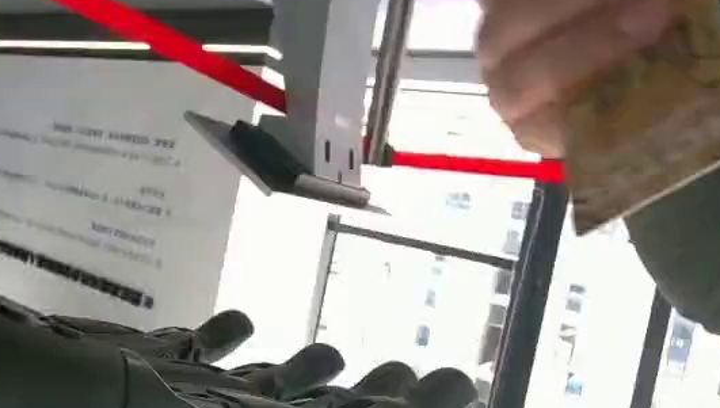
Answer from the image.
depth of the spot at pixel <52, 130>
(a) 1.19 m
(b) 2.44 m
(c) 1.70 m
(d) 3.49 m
d
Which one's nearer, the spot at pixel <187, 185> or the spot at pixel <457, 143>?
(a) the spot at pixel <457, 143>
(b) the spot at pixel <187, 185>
b
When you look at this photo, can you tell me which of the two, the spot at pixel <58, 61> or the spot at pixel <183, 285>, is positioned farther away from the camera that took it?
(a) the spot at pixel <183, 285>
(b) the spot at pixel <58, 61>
b
